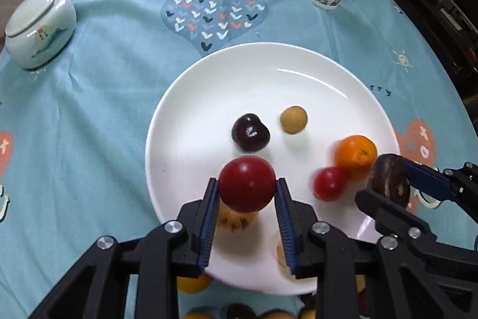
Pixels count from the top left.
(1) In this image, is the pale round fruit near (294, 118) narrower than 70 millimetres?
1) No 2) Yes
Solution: 2
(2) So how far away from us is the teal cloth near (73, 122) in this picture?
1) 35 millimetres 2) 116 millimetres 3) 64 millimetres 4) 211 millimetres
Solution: 4
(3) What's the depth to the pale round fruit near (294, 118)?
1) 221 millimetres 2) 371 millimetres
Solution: 1
